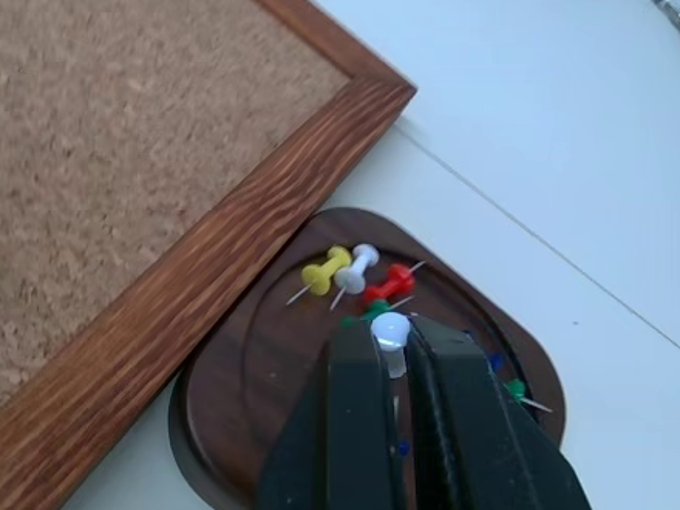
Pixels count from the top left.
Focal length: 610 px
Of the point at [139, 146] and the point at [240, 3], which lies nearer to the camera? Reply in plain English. Of the point at [139, 146] and the point at [240, 3], the lower depth value goes to the point at [139, 146].
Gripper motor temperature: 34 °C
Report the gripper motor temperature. 34 °C
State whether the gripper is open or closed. Nearly closed, on a white pushpin
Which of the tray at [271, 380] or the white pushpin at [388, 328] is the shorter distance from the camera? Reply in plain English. Of the tray at [271, 380] and the white pushpin at [388, 328], the camera is closer to the white pushpin.
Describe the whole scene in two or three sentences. A dark brown tray with rounded corners sits on a white surface, holding pushpins in yellow, white, red, green and blue. A wood-framed cork board lies at the upper left, partly out of view. Dark gripper fingers reach in from the bottom, with a white pushpin at their tips.
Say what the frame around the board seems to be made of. Wood
